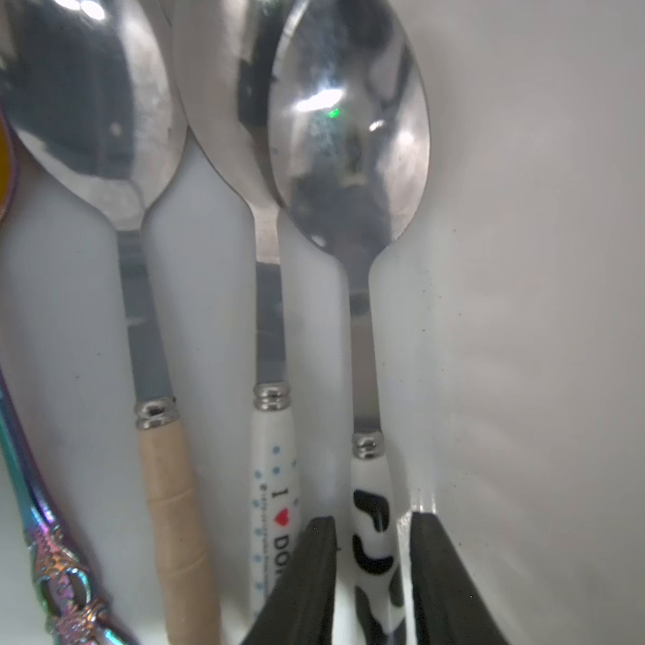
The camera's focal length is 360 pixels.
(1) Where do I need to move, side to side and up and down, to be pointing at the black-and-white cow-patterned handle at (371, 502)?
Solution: 0.1cm right; 1.0cm up
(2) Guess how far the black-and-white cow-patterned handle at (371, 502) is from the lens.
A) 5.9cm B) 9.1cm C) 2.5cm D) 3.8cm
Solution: B)
